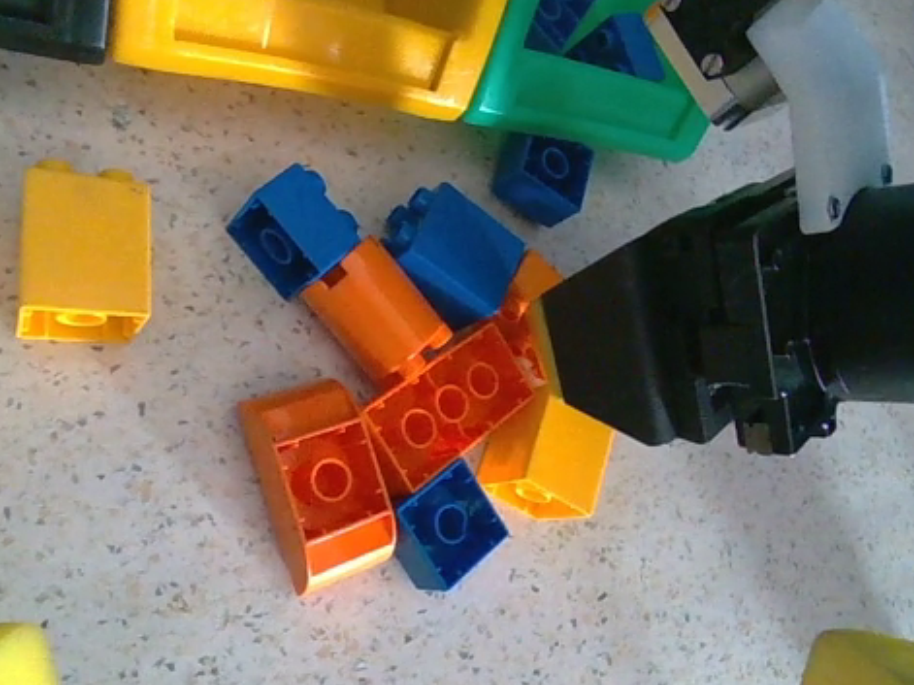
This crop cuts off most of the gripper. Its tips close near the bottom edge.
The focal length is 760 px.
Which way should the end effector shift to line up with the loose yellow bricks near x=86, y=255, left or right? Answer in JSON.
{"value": "left"}
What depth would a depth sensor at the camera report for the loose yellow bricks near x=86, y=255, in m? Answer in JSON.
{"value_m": 0.196}
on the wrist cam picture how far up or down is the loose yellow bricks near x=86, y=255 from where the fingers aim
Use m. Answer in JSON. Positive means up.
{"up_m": 0.015}
